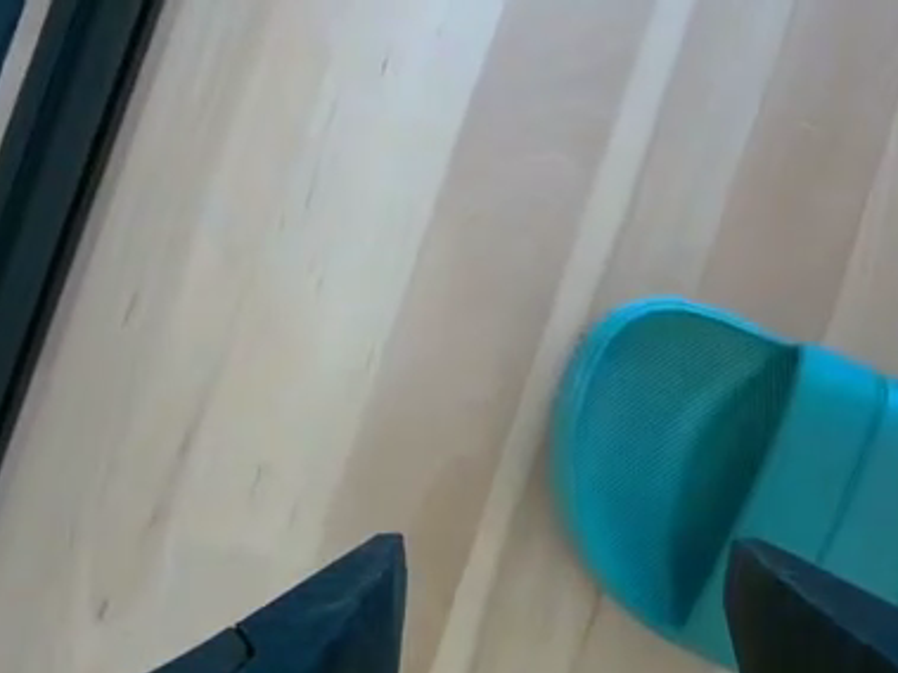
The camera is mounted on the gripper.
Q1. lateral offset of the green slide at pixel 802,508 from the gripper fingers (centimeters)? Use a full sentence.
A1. To be in line with the green slide at pixel 802,508, the fingertips should slide 7.6 centimeters to the right.

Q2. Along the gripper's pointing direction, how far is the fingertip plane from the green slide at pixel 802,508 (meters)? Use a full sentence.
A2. Looking down the gripper's axis, the fingertips are behind the green slide at pixel 802,508 by 0.103 meters.

